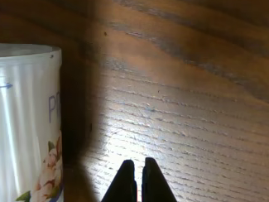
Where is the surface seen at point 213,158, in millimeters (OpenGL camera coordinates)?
(43, -31, -148)

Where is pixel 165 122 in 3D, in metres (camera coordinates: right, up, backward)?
(0.017, -0.011, -0.149)

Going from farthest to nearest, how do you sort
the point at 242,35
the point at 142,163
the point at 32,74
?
the point at 142,163 > the point at 242,35 > the point at 32,74

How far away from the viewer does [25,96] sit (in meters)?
0.10

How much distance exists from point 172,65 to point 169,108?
2.3cm

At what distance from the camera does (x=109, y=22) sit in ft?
0.47

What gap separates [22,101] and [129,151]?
7.3 centimetres

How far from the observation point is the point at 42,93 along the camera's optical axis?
114 mm

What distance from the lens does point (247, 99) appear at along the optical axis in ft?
0.45

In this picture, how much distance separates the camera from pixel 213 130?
0.475 ft

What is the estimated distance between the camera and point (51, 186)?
0.12 metres

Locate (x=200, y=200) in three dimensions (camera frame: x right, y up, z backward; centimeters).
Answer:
(3.8, -5.6, -15.6)

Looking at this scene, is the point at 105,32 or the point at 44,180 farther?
the point at 105,32

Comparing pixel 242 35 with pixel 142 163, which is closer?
pixel 242 35

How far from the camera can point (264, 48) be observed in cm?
13.0

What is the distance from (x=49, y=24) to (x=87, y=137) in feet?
0.23

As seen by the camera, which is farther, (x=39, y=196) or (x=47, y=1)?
(x=47, y=1)

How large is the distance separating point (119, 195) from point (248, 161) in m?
0.10

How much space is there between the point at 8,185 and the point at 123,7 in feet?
0.32

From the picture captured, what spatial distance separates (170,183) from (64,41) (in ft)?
0.33

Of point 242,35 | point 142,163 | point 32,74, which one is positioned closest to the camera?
point 32,74

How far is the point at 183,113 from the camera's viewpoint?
14.6 centimetres

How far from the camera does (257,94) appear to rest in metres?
0.14
